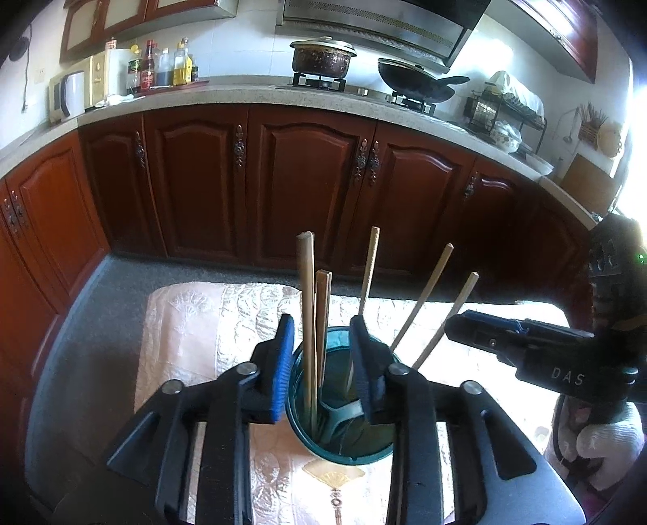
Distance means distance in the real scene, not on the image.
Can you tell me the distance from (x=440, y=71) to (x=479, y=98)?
25.4 cm

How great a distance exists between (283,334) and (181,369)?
0.729 ft

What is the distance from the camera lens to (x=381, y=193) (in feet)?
2.59

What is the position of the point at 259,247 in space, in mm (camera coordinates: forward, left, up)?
(958, 237, 65)

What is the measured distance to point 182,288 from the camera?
30.8cm

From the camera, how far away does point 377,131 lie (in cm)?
64.9

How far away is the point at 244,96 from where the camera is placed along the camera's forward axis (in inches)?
22.21

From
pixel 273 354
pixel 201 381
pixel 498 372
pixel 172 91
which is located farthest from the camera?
pixel 172 91

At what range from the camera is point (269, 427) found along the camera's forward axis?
0.23 meters

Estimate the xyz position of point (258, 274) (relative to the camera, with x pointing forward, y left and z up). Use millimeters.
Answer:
(1065, 270, -42)

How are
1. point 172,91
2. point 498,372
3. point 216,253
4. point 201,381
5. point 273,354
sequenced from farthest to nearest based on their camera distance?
point 216,253
point 172,91
point 498,372
point 201,381
point 273,354

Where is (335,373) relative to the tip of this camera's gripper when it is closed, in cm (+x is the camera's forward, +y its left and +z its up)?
(7.4, -1.3, -6.1)

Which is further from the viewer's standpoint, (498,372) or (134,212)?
(134,212)

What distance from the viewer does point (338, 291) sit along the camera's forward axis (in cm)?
106.4

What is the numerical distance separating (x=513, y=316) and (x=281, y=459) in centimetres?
44.7

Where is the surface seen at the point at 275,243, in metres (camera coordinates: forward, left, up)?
(0.950, 0.172, 0.080)

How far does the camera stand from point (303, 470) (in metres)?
0.20

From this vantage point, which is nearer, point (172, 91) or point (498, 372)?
point (498, 372)

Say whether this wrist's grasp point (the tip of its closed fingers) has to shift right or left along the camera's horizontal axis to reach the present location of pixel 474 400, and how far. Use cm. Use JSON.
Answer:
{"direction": "right", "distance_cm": 5.0}

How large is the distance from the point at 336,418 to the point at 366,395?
0.418 feet

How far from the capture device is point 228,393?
6.8 centimetres

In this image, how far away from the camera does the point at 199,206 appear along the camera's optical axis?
82.0 centimetres

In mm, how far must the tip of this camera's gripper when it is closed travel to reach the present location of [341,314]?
202

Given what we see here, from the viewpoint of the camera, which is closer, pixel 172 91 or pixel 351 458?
pixel 351 458

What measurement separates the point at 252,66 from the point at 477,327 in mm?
1259

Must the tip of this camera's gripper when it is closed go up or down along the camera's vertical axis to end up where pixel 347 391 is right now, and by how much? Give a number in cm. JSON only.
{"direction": "down", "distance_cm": 7.7}

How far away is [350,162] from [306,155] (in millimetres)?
136
